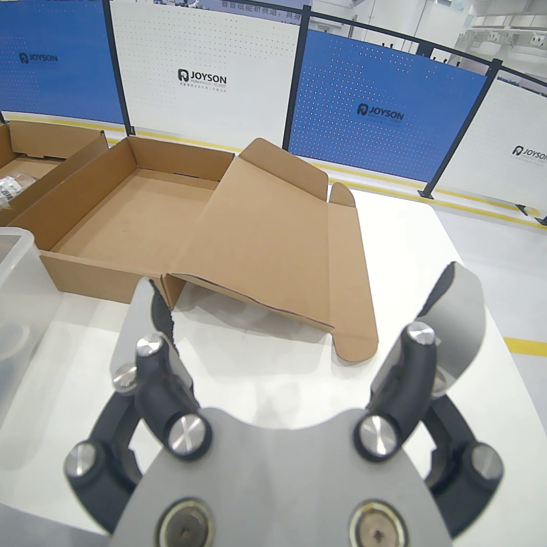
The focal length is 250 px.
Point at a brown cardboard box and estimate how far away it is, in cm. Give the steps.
Pixel: (261, 237)
Edge pixels: (54, 188), (365, 264)
Apparent span = √((365 − 54)² + (264 − 188)²) = 320 px
Physical span ≈ 48.0 cm
Distance = focal length × physical span / apparent span = 250 × 48.0 / 320 = 37.5 cm
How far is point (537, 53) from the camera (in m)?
2.13
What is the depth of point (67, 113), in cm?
226.4
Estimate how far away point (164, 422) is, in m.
0.06
